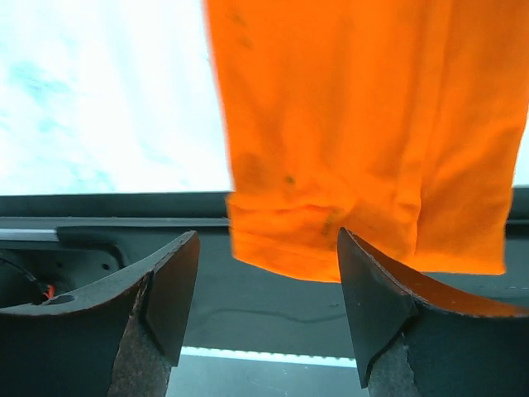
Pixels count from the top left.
From the wrist camera, does the orange cloth near (375,113) show up left or right of the gripper?
right
if the hand moves 2 centimeters straight ahead, does it still fall short of the orange cloth near (375,113)
yes
